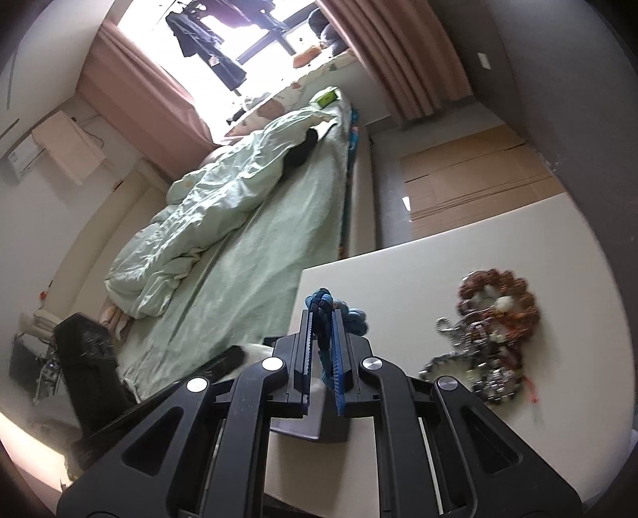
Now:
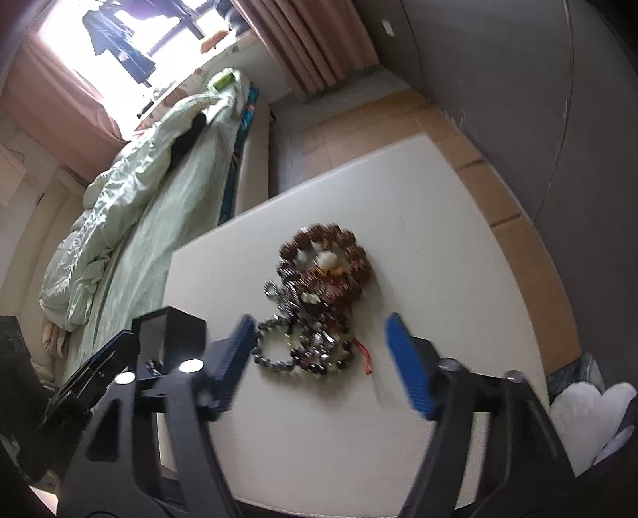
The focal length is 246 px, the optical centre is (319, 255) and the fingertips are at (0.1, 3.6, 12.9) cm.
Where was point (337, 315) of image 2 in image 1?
[515, 353]
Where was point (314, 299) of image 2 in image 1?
[499, 338]
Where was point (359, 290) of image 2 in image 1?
[530, 332]
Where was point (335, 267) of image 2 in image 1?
[512, 310]
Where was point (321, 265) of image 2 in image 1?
[500, 307]
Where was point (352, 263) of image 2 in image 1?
[527, 308]
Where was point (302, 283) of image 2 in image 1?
[486, 323]
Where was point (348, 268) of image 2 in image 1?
[524, 312]
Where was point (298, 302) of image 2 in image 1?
[485, 341]
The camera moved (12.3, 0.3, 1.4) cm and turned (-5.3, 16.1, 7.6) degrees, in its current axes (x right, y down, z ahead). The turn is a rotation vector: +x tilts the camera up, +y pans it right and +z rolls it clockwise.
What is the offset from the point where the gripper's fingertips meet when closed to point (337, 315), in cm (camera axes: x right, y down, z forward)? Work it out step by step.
In image 1: (515, 353)
Lens distortion: too large to triangulate
Depth by eye ≈ 19.6 cm
Right of the camera = (x − centre x) × depth / focal length = (337 − 319) × 19.6 / 246 = 1.4 cm
Down from the camera = (y − centre y) × depth / focal length = (315 − 255) × 19.6 / 246 = 4.8 cm
From the fingertips = (right, down, depth) − fingertips = (1.4, 4.8, 19.6) − (0.1, 3.6, 12.9) = (1.3, 1.2, 6.7) cm
Is that point where the fingertips would close? no
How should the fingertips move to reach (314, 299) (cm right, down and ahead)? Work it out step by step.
In image 1: (499, 338)
Lens distortion: too large to triangulate
Depth by eye ≈ 20.2 cm
Right of the camera = (x − centre x) × depth / focal length = (314 − 319) × 20.2 / 246 = -0.4 cm
Down from the camera = (y − centre y) × depth / focal length = (299 − 255) × 20.2 / 246 = 3.6 cm
From the fingertips = (right, down, depth) − fingertips = (-0.4, 3.6, 20.2) − (0.1, 3.6, 12.9) = (-0.5, 0.0, 7.3) cm
Is that point where the fingertips would close? no
